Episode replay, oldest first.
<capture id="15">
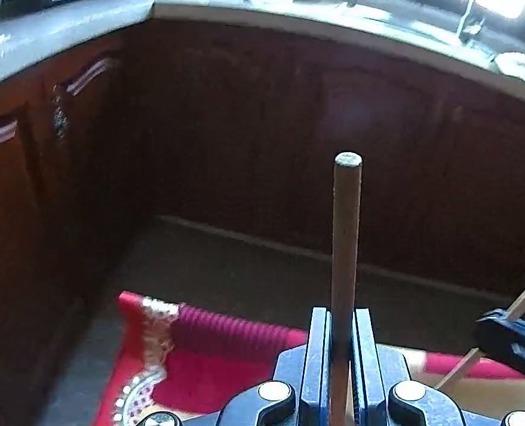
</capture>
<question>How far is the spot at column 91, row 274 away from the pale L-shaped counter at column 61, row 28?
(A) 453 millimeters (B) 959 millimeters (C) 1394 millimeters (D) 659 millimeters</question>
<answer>(D)</answer>
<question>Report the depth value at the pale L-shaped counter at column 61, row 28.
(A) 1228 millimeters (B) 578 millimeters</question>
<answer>(B)</answer>
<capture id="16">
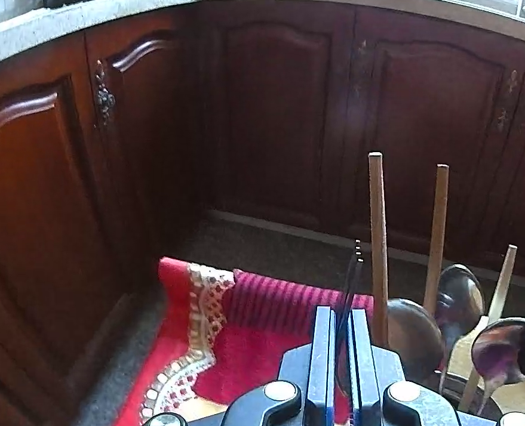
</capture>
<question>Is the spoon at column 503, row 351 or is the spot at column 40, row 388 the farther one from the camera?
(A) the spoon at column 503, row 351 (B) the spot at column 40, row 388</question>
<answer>(B)</answer>
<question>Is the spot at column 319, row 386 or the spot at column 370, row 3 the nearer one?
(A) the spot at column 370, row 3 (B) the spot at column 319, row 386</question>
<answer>(B)</answer>
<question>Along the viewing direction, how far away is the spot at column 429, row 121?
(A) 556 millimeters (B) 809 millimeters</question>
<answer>(B)</answer>
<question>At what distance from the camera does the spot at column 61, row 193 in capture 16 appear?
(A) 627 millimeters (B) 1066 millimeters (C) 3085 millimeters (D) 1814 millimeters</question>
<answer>(A)</answer>
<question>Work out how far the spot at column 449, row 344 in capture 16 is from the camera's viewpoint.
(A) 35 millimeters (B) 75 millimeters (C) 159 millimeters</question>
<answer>(C)</answer>
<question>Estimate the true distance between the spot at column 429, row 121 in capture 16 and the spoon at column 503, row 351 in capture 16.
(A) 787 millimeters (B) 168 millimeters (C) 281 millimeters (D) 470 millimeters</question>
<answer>(A)</answer>
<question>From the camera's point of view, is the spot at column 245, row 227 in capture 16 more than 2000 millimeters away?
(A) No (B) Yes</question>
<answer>(A)</answer>
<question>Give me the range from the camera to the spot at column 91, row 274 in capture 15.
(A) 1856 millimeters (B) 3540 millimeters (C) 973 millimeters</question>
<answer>(C)</answer>
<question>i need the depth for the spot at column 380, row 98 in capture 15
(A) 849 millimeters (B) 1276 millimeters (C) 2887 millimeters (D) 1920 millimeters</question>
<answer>(A)</answer>
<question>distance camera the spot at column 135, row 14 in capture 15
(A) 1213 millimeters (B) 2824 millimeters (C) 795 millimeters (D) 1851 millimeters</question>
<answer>(C)</answer>
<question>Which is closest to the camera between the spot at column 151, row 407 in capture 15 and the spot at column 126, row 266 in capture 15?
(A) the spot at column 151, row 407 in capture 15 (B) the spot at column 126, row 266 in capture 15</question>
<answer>(A)</answer>
